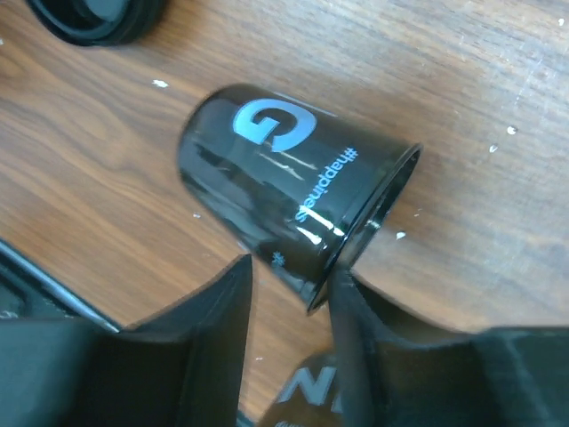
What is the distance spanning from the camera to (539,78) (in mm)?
149

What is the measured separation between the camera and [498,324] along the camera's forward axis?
7.60 inches

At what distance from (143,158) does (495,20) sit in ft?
0.72

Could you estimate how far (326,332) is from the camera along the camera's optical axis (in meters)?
0.24

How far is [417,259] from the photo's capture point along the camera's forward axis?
198 mm

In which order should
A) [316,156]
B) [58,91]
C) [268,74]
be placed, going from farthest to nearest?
[58,91] > [268,74] > [316,156]

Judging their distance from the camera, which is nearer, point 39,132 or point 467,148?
point 467,148

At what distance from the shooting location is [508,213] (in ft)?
0.56

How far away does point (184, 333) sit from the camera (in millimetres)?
68

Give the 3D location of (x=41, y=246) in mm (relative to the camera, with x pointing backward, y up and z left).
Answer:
(-330, -27, 239)

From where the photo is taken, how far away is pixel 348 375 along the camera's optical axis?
8.9cm

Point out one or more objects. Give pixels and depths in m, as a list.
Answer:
- takeout coffee cup [276,169]: 0.130 m

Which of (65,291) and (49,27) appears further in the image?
(65,291)

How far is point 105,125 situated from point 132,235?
0.09 meters

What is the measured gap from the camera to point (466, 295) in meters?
0.19

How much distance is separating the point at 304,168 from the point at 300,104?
37mm

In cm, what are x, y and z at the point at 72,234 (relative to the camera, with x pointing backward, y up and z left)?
(-30.6, -1.4, 19.4)

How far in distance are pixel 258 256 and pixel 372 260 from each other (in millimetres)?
88
